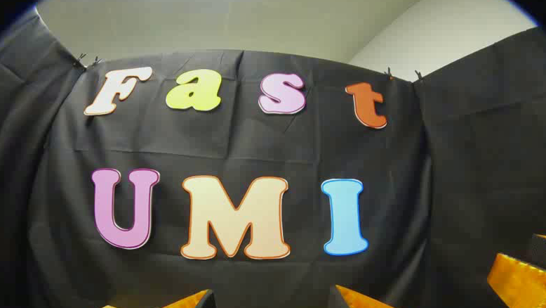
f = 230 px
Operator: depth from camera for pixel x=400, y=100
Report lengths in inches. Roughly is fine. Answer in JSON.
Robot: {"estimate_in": 37}
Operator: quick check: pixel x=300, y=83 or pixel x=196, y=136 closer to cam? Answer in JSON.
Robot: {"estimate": "pixel x=196, y=136"}
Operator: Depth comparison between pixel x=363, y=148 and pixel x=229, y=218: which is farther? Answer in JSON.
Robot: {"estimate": "pixel x=363, y=148"}
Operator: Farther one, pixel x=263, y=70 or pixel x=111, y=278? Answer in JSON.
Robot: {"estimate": "pixel x=263, y=70"}
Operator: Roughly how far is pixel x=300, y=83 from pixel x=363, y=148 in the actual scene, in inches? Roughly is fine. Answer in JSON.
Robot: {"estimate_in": 15}
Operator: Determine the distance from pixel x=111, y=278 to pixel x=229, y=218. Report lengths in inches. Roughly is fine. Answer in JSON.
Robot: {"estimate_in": 20}
